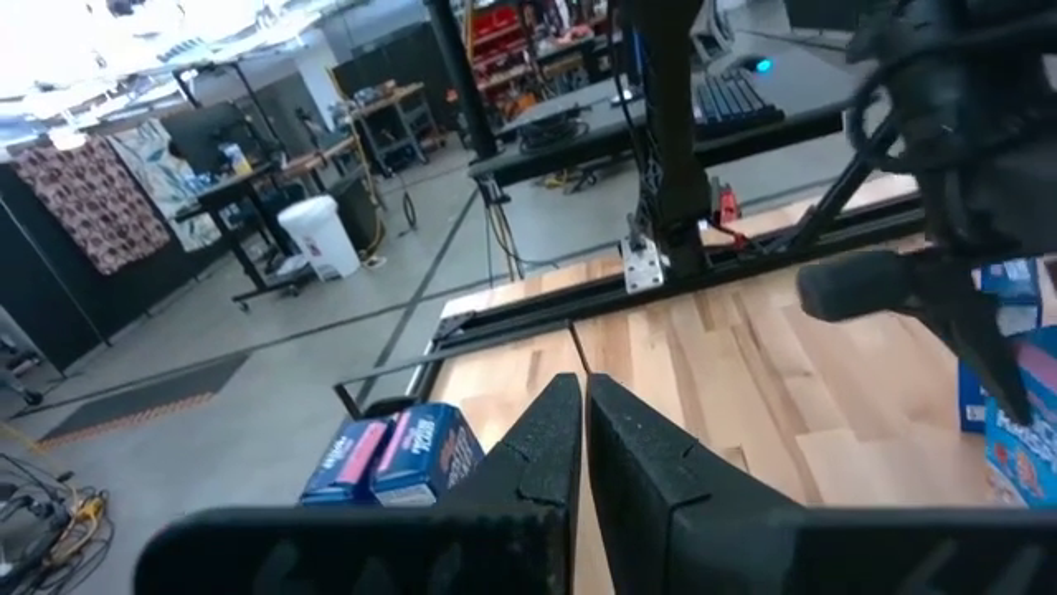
<question>would the white bin be more than 70 cm across</question>
<answer>no</answer>
<question>how big is the white bin lengthwise
[centimetres] Round it.</question>
<answer>66 cm</answer>
<question>Ranking the white bin and the blue box at <435, 453> by distance from the camera, which comes out farther?</question>
<answer>the white bin</answer>
